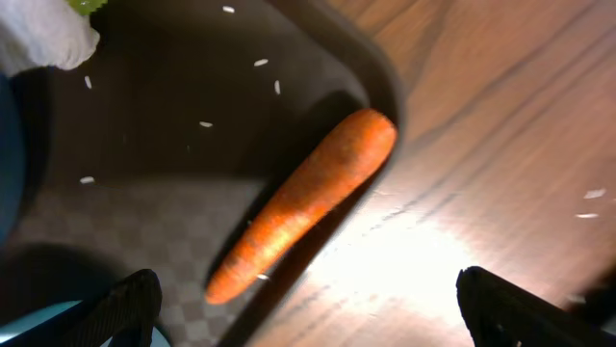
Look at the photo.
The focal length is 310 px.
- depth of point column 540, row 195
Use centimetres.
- 18.6 centimetres
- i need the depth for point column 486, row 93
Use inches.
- 6.9 inches
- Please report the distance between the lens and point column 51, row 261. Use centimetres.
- 17.2 centimetres
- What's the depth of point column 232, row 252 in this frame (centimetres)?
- 17.2 centimetres
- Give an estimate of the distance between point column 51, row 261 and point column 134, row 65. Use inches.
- 4.7 inches
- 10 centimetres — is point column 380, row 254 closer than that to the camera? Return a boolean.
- false
